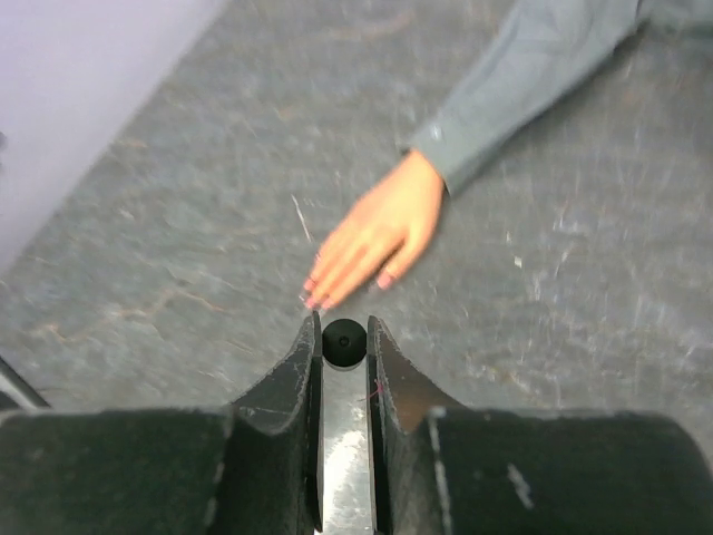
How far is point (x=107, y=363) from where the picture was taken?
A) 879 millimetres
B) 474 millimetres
B) 474 millimetres
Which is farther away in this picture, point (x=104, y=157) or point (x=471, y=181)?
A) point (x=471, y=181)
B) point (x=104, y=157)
B) point (x=104, y=157)
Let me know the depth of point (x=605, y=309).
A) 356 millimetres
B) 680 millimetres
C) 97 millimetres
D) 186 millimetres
A) 356 millimetres
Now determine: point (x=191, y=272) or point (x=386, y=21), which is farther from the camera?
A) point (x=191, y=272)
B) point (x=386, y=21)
B) point (x=386, y=21)
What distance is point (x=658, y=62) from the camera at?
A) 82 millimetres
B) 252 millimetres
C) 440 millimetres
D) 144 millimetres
C) 440 millimetres
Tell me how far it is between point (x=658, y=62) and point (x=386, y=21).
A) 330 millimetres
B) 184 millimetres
A) 330 millimetres
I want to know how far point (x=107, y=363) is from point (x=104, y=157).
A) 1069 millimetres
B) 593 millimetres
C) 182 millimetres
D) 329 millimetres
D) 329 millimetres
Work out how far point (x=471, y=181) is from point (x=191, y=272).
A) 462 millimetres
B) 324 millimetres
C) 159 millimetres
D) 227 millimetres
B) 324 millimetres
